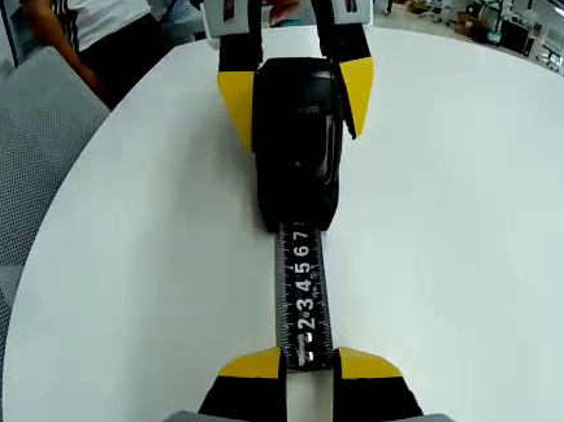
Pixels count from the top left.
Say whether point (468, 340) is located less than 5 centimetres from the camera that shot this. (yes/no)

no

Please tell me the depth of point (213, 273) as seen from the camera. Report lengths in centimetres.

15.7 centimetres

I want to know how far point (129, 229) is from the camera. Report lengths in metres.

0.186 metres

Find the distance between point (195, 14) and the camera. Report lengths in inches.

32.6 inches

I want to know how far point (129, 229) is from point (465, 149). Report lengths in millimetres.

289 millimetres

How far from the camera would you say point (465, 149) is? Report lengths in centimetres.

20.4 centimetres

